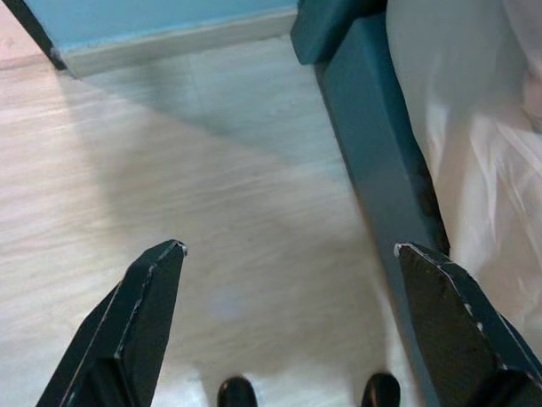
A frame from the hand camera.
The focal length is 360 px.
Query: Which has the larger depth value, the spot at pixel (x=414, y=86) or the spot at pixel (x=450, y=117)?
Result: The spot at pixel (x=414, y=86)
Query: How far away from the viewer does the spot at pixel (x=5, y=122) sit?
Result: ~666 millimeters
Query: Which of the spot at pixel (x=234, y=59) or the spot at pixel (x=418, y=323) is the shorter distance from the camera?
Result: The spot at pixel (x=418, y=323)
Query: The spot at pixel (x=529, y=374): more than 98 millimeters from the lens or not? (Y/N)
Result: N
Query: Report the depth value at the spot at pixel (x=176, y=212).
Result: ~683 millimeters
